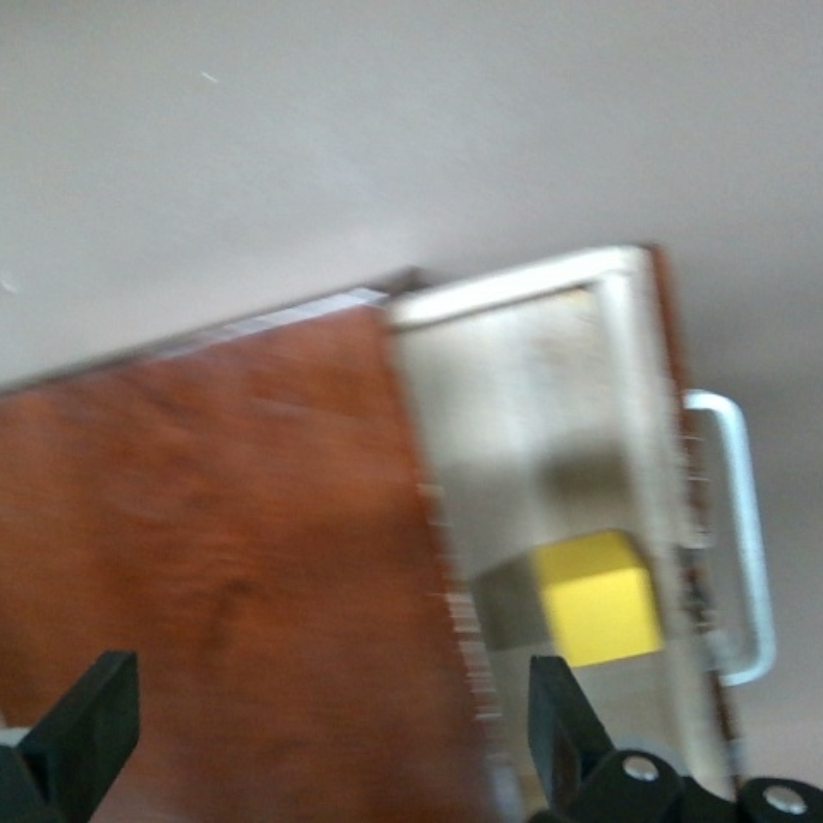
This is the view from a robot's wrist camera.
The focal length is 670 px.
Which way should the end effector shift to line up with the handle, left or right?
right

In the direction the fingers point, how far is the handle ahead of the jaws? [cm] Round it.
18 cm

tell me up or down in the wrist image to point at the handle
up

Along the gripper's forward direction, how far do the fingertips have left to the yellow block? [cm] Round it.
17 cm

